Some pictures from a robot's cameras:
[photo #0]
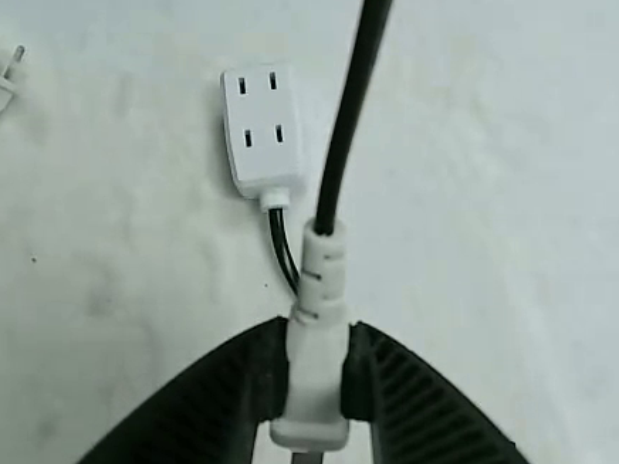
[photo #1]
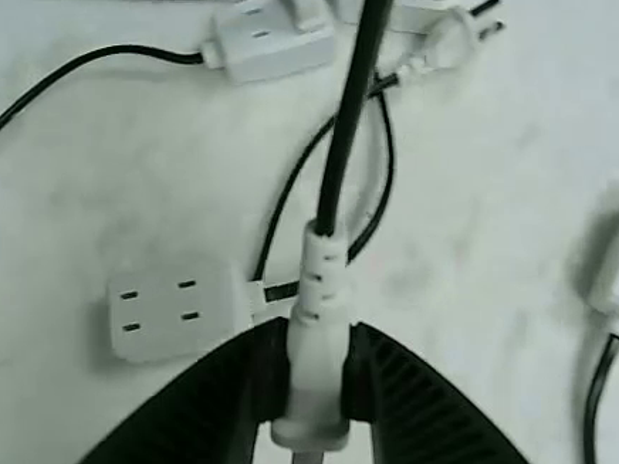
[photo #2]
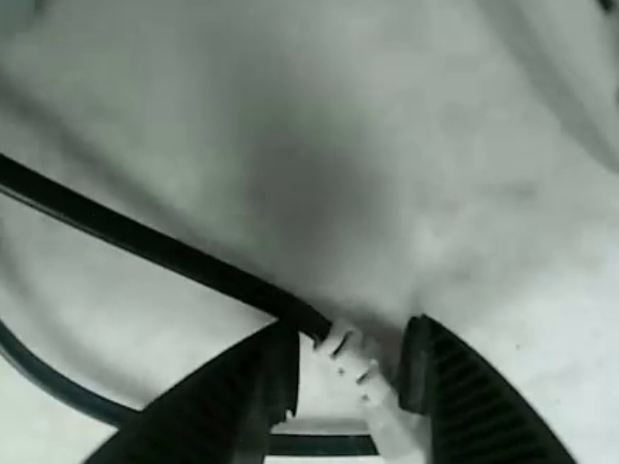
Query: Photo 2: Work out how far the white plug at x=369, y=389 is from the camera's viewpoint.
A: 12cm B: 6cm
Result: A
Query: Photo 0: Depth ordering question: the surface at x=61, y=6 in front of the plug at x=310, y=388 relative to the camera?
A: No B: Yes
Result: A
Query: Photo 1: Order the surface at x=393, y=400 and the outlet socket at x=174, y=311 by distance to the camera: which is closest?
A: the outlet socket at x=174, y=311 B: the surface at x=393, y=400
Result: B
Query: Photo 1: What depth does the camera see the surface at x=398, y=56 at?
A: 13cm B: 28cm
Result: B
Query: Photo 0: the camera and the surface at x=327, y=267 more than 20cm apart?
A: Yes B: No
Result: B
